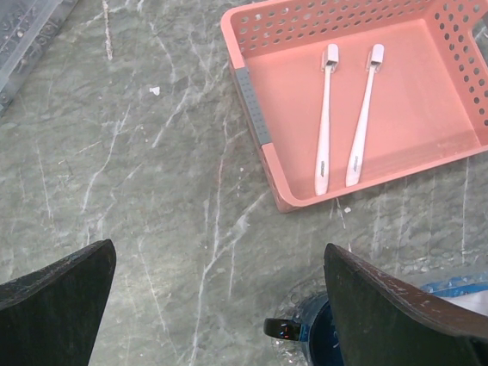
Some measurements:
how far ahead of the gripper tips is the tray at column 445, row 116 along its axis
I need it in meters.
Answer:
0.293m
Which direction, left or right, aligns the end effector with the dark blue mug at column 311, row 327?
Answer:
right
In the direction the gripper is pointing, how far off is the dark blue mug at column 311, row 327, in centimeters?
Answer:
3.5cm
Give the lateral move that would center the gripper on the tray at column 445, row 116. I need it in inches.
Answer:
right 10.4in
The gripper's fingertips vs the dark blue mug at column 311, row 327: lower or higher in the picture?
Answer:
higher
